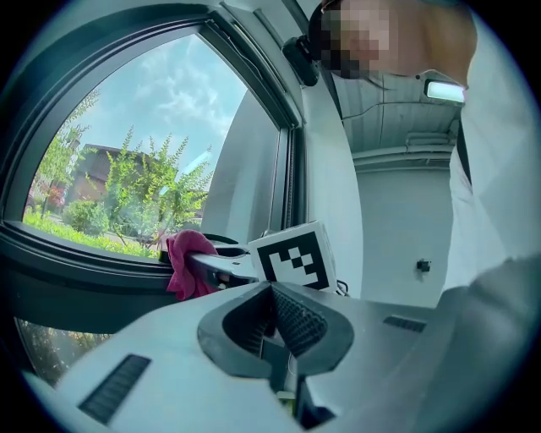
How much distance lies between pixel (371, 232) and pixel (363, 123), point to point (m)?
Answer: 1.445 m.
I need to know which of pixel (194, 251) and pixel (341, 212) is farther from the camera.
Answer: Pixel (341, 212).
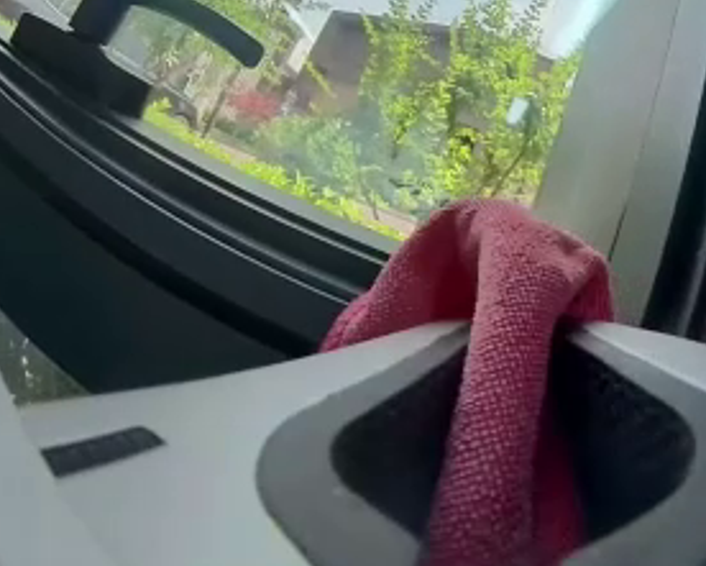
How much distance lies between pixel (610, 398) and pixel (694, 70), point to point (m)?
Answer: 0.167 m.
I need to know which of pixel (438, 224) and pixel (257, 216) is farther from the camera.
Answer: Pixel (257, 216).
